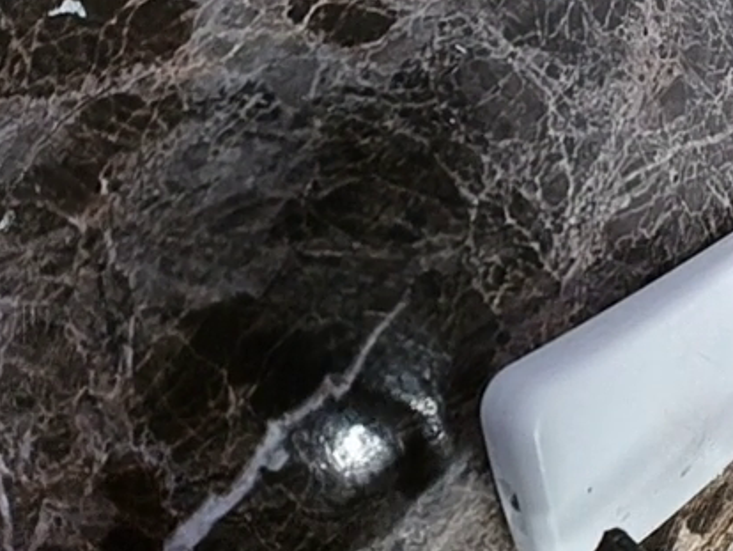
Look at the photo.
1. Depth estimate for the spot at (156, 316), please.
9.5 cm
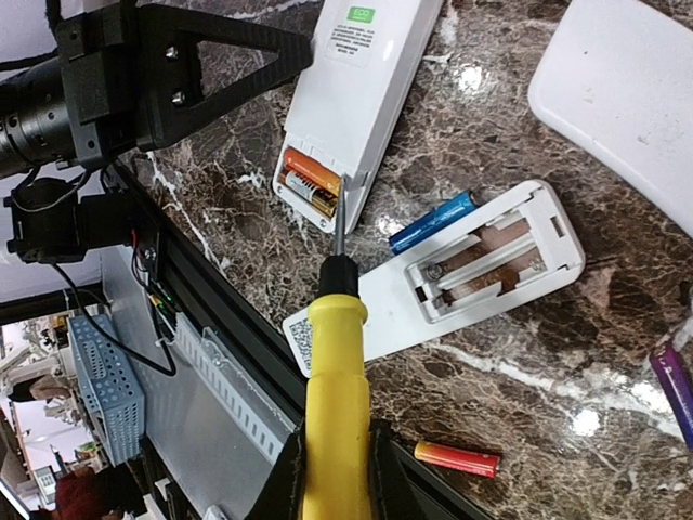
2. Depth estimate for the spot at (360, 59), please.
13.9 cm
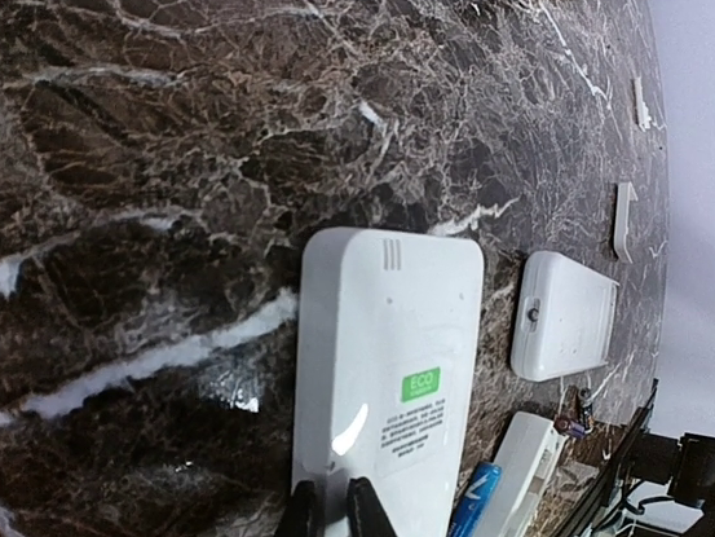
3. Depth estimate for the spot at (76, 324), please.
6.7 cm
